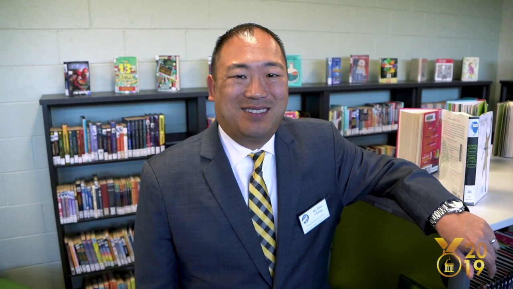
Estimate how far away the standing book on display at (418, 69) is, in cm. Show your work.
Opposite edges: (418, 58), (418, 81)
Actual span: about 23.3 cm
Span in pixels = 81 - 58 = 23 px
Focal length: about 400 px
Distance from the camera = focal length * actual span / span in pixels = 400 * 23.3 / 23 = 405.2 cm
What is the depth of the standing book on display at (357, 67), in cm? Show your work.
Opposite edges: (359, 54), (359, 83)
Actual span: about 25.5 cm
Span in pixels = 83 - 54 = 29 px
Distance from the camera = focal length * actual span / span in pixels = 400 * 25.5 / 29 = 351.7 cm
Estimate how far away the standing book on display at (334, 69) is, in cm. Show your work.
Opposite edges: (333, 57), (333, 84)
Actual span: about 23.5 cm
Span in pixels = 84 - 57 = 27 px
Distance from the camera = focal length * actual span / span in pixels = 400 * 23.5 / 27 = 348.1 cm
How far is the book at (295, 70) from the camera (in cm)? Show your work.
Opposite edges: (294, 54), (294, 86)
Actual span: about 25.8 cm
Span in pixels = 86 - 54 = 32 px
Distance from the camera = focal length * actual span / span in pixels = 400 * 25.8 / 32 = 322.5 cm
